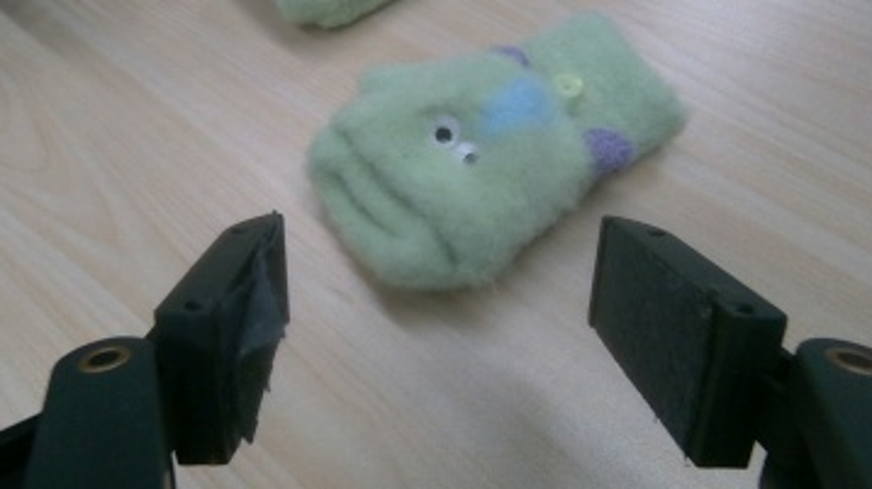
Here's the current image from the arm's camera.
Can you estimate how wide the googly-eyed mitten seen at column 493, row 161 actually is? Use cm. Leave out the unit.
6.4
Range to the googly-eyed mitten seen at column 493, row 161? Use cm. Leave out the unit.
14.6
